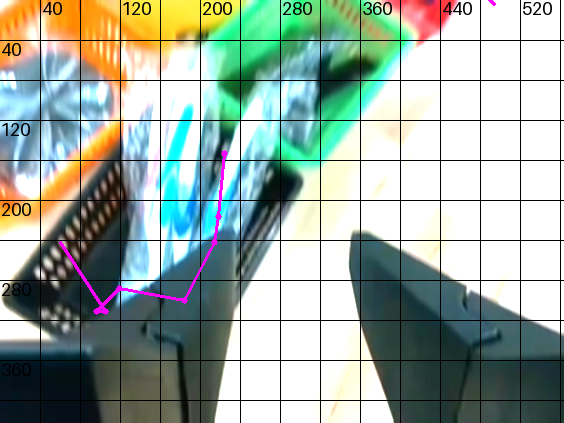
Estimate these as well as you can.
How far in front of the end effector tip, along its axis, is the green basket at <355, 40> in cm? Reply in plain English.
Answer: Approximately 29.4 centimeters.
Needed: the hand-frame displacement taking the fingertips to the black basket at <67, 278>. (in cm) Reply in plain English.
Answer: The fingertips need to go 13.0 centimeters to the left, 9.9 centimeters down and 14.6 centimeters forward.
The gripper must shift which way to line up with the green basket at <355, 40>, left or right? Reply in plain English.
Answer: Right, that's it.
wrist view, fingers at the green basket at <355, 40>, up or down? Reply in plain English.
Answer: Should be up.
